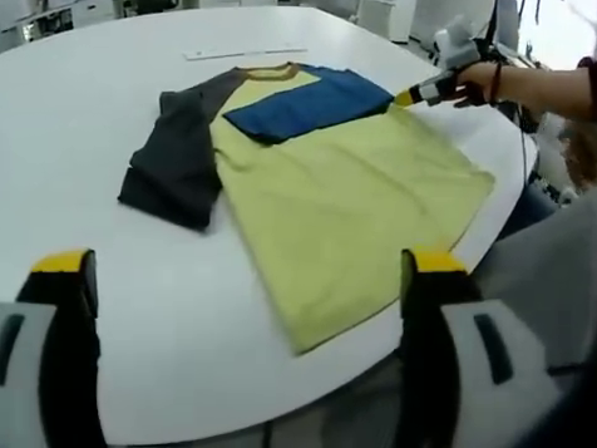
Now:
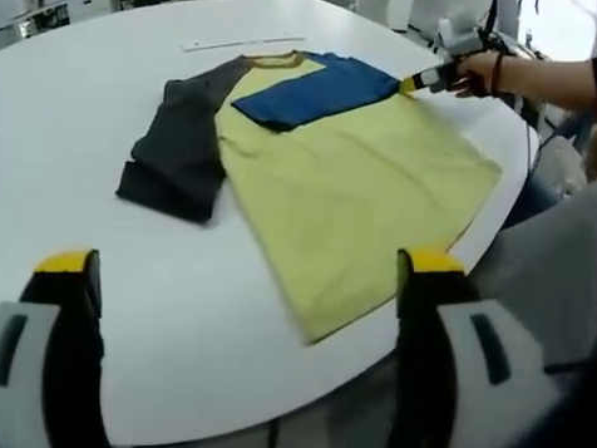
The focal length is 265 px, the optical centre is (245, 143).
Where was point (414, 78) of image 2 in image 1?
[411, 91]
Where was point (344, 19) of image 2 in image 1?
[344, 30]
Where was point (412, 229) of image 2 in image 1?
[404, 238]
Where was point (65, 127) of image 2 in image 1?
[66, 133]
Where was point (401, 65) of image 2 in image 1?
[399, 78]
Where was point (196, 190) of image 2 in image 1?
[193, 200]
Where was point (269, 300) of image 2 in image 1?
[259, 309]
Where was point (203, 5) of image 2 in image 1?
[205, 15]
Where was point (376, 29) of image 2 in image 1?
[376, 41]
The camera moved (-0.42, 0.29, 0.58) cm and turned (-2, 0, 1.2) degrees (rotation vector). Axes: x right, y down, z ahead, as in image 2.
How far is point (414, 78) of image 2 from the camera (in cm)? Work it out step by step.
In image 1: (411, 91)
Lens distortion: too large to triangulate
Depth by eye ≈ 37.5 cm
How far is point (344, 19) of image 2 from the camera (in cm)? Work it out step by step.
In image 1: (344, 30)
Lens distortion: too large to triangulate
Depth by eye ≈ 83.7 cm
